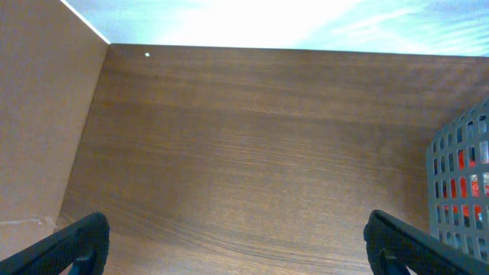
Measure the sideways offset of the basket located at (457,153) from the jaws.
It comes to 299 mm to the right.
Forward gap along the gripper's axis between gripper tips and the basket?
Roughly 233 mm.
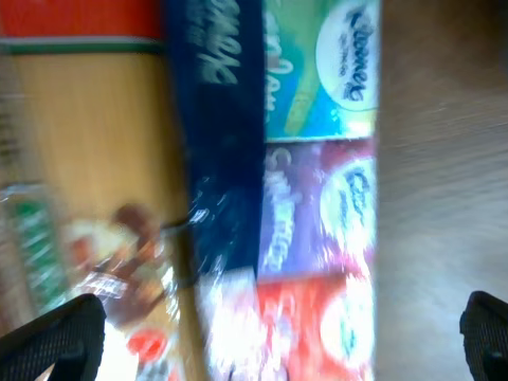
Measure the sideways offset of the pale green packet located at (322,32) from the jaws.
It comes to 9 mm to the right.
Forward gap along the gripper's axis between gripper tips and the pale green packet located at (322,32)?
Roughly 55 mm.
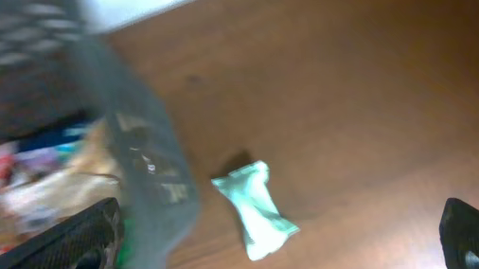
Measure the sideways offset of the basket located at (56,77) from the jaws.
It comes to 282 mm to the left.
Forward gap along the gripper's axis between gripper tips and the basket?
Roughly 278 mm.
